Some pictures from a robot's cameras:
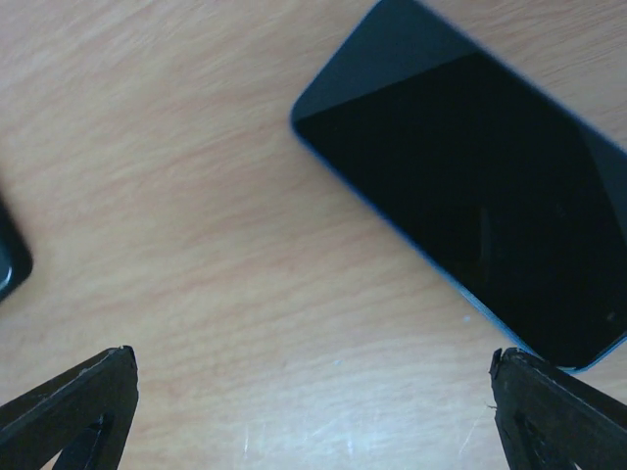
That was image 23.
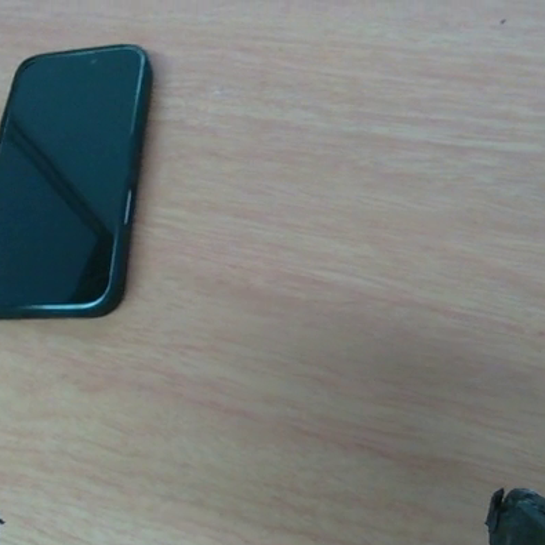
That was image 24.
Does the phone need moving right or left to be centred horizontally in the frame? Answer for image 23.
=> Left
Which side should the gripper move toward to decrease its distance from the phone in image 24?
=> Left
